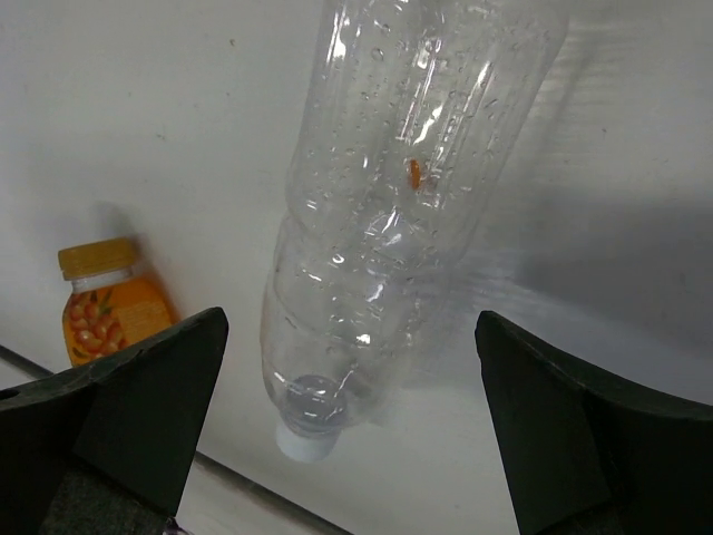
From where the picture was taken, the spot at pixel (x=619, y=241) is about 14 cm away.
From where the picture was taken, the spot at pixel (x=65, y=457) is about 7 cm away.
From where the picture was taken, the spot at pixel (x=244, y=407) is about 28 cm away.
From where the picture was taken, the spot at pixel (x=404, y=465) is about 22 cm away.
From where the picture was taken, the spot at pixel (x=261, y=382) is about 26 cm away.
From where the picture was taken, the spot at pixel (x=578, y=395) is about 8 cm away.
The distance of the spot at pixel (x=404, y=465) from the spot at pixel (x=65, y=457) is about 18 cm.
